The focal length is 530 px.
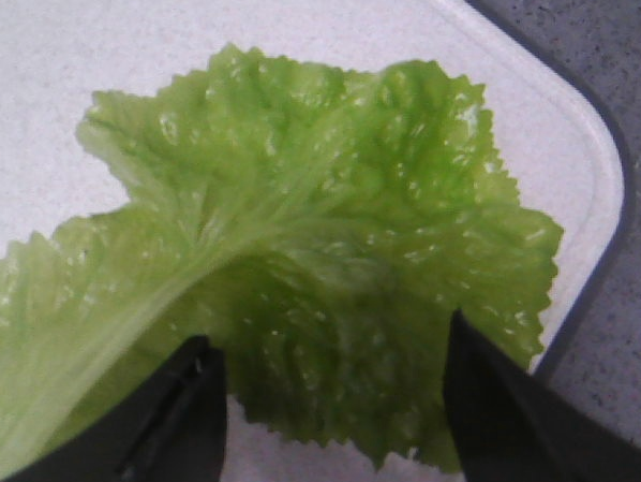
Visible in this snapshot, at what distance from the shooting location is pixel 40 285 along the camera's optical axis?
123 mm

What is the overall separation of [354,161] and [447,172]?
28 mm

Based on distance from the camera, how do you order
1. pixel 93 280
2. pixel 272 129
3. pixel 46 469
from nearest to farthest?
pixel 46 469, pixel 93 280, pixel 272 129

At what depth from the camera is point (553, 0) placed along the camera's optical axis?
19.7 cm

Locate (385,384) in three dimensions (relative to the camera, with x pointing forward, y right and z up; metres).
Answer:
(0.121, 0.015, -0.033)

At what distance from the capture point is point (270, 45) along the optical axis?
16.2 cm

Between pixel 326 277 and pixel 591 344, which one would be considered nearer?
pixel 326 277

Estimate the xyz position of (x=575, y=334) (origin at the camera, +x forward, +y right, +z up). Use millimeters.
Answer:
(166, 79, -29)

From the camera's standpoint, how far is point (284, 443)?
13.9cm

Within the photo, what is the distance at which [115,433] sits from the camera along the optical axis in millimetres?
78

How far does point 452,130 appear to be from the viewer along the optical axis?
15.3 centimetres

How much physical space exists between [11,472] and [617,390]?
16.7 cm

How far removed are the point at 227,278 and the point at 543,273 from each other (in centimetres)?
8.1

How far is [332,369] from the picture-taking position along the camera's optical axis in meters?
0.13

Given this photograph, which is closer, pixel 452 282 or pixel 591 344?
pixel 452 282

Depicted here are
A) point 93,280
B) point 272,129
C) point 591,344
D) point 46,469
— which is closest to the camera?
point 46,469

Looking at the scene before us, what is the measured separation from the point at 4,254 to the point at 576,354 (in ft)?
0.55

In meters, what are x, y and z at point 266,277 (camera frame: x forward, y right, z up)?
(0.129, -0.013, -0.009)

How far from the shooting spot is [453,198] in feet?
0.47

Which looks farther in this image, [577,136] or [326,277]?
[577,136]

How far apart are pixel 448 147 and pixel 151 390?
103 mm

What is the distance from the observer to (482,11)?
18.2 centimetres

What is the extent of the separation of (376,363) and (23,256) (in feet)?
0.29
